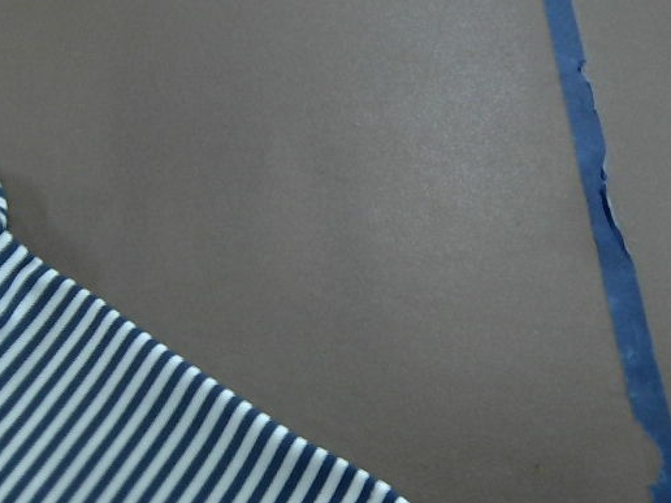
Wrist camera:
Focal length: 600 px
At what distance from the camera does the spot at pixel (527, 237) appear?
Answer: Around 7.2 inches.
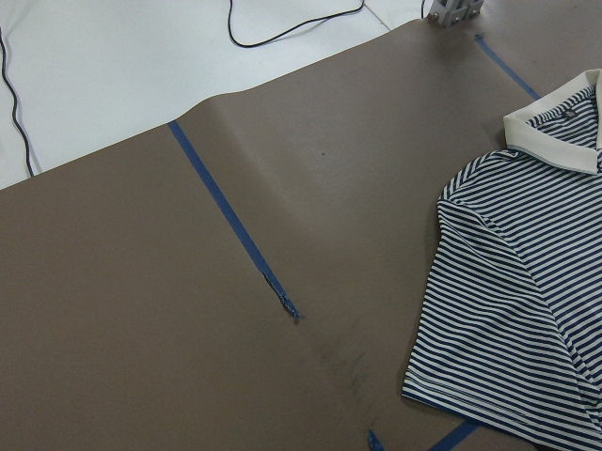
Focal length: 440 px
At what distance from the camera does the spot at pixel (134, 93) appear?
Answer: Around 24.5 inches.
